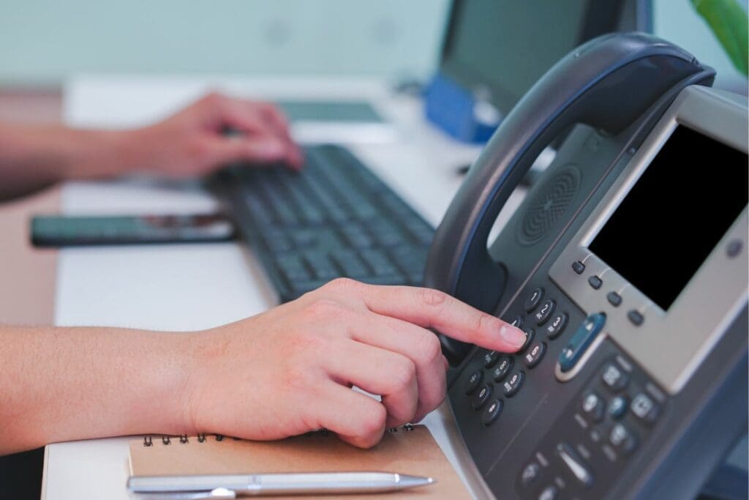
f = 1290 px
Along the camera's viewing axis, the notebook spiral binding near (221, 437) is 25.5 in out.
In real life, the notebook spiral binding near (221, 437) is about 5.3 in long.
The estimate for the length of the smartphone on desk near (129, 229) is 5.5 in.
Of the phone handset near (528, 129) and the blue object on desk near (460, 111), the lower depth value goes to the phone handset.
